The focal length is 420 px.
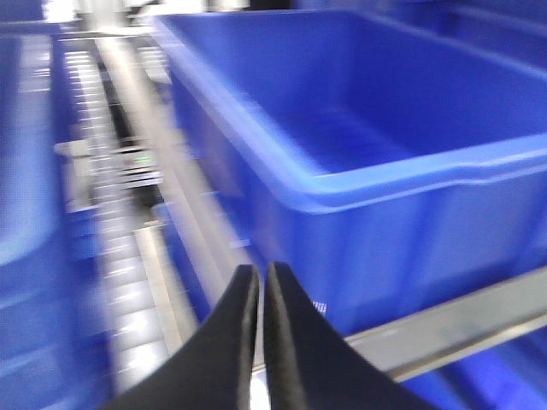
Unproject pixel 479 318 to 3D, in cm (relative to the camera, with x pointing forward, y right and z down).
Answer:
(40.7, 20.6, 12.6)

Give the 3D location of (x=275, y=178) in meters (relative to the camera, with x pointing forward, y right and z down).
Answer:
(0.257, 0.007, -0.005)

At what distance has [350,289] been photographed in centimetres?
32.0

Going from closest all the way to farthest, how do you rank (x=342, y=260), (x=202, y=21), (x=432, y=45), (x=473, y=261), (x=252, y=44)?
(x=342, y=260), (x=473, y=261), (x=432, y=45), (x=202, y=21), (x=252, y=44)

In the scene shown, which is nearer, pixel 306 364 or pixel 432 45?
pixel 306 364

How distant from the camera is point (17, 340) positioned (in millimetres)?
222

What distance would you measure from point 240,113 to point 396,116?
1.264 feet

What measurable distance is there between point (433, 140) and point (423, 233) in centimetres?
30.8

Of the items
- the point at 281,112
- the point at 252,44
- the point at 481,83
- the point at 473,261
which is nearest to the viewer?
the point at 473,261

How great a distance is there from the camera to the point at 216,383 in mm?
63

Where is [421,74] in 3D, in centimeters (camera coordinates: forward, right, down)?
(57.0, 21.1, -15.0)

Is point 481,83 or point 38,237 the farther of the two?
point 481,83

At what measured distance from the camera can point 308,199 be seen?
0.799 ft

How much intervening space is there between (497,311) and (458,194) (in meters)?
0.196

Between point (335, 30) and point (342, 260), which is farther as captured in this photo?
point (335, 30)

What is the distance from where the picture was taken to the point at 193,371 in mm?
67

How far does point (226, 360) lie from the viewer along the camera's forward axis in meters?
0.071

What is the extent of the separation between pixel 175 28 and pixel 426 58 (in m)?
0.340

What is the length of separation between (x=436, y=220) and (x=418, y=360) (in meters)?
0.162

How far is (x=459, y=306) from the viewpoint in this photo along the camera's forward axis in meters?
0.388

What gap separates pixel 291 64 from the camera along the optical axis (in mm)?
683

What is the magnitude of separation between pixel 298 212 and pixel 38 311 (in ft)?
0.495

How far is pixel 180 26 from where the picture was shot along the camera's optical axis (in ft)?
1.967
